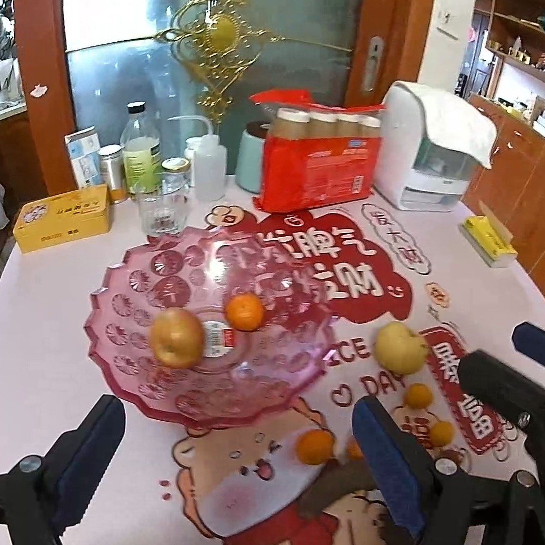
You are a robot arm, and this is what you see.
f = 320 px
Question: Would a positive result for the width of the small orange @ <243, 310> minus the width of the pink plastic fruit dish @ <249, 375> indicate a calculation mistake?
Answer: yes

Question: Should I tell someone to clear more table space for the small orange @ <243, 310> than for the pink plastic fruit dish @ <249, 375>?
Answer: no

